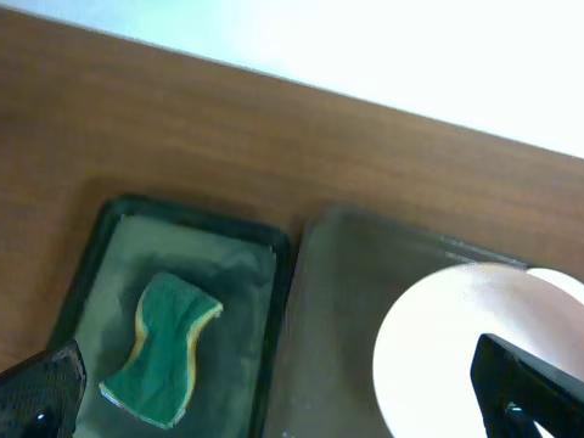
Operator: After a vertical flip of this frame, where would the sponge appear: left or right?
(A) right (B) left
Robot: (B) left
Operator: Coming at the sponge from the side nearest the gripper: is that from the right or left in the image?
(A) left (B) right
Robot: (B) right
